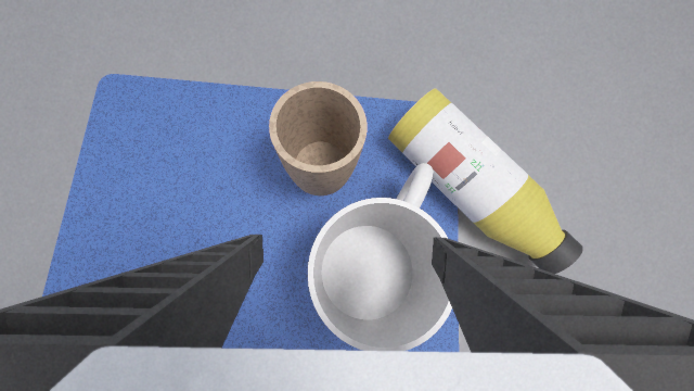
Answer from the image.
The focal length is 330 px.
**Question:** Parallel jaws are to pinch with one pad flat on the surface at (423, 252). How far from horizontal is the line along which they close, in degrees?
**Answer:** Approx. 3°.

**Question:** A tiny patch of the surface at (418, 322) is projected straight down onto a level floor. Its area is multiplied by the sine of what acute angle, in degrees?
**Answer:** Approx. 1°.

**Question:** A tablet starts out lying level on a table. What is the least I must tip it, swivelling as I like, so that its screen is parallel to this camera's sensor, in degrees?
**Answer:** Approx. 13°.

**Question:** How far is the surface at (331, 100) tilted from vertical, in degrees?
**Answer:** Approx. 0°.

